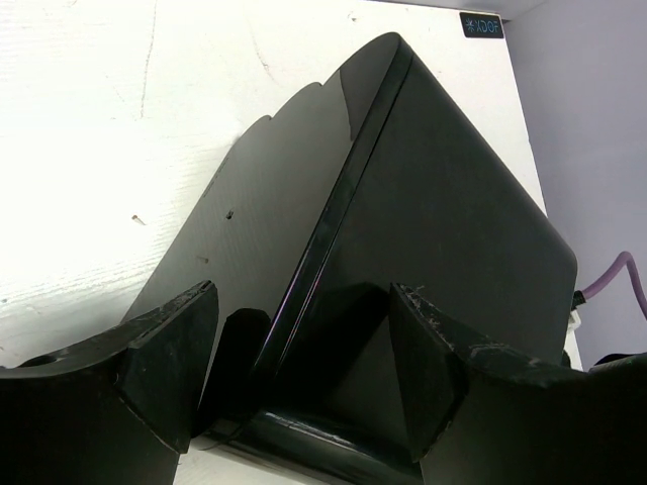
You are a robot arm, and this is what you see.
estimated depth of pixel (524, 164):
59.9 cm
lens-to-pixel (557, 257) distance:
23.3 cm
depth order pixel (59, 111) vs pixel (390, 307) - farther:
pixel (59, 111)
